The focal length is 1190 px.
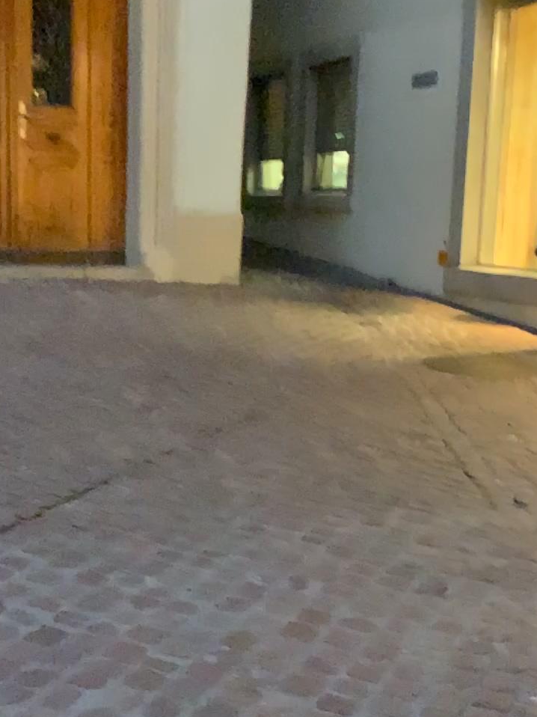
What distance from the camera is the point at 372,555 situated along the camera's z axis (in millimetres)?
3555

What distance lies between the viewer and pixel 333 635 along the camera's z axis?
2988 mm

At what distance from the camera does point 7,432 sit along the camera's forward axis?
4358 millimetres

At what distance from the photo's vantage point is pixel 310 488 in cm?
414

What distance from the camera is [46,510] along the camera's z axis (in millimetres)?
3616

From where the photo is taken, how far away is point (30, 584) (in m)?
3.07

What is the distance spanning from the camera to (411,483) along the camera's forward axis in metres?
4.32
